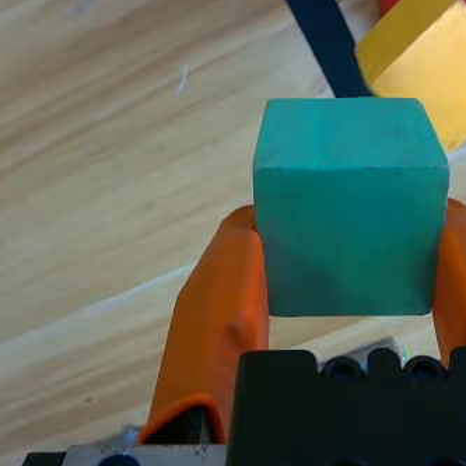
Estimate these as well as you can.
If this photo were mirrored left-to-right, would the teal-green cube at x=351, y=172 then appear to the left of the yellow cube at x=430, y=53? no
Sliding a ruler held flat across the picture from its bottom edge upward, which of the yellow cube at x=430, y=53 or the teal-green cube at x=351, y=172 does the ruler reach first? the teal-green cube
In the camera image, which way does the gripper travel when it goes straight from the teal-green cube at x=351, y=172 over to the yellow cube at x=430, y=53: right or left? right
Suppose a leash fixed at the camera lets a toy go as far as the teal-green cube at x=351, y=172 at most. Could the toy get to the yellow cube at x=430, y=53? no
